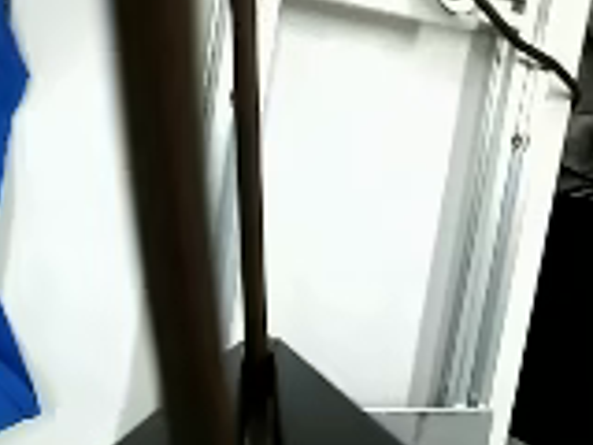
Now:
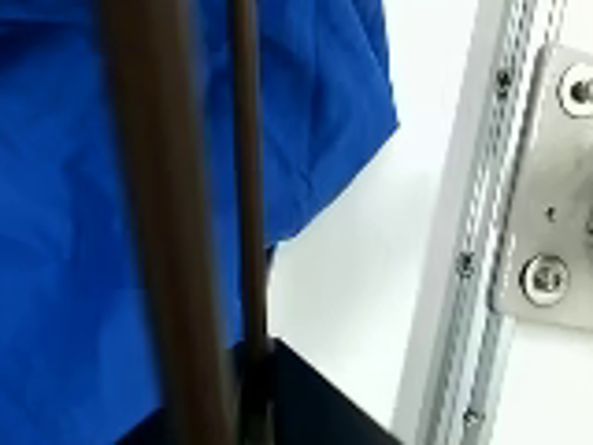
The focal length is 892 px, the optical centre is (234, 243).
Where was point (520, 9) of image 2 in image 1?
out of view
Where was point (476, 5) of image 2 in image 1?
out of view
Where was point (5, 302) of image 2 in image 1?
out of view
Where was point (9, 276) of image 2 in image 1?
out of view
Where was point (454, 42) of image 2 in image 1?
out of view
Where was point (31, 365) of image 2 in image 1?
out of view
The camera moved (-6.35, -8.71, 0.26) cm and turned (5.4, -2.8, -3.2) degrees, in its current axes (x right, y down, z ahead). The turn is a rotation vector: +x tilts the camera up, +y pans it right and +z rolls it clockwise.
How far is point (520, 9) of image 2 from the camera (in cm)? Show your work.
In image 1: out of view, so can't triangulate
Depth ≈ 31.9 cm
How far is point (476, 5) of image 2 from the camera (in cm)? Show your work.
In image 1: out of view, so can't triangulate
Depth ≈ 31.5 cm
